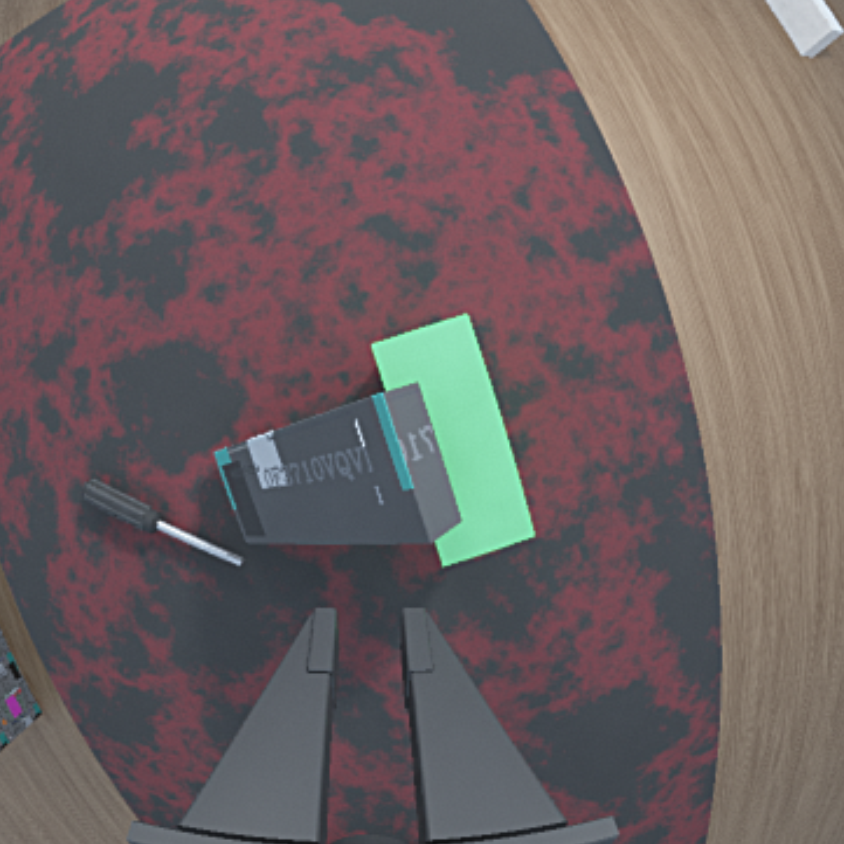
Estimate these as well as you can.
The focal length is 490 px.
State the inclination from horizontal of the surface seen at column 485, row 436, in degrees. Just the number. 0
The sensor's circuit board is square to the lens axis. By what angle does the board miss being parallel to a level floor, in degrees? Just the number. 4
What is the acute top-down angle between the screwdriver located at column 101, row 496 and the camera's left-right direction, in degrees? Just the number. 20
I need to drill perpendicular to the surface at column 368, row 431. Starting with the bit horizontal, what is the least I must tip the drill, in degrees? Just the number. 48
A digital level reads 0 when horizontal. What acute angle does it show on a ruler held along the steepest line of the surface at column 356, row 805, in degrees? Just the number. 0
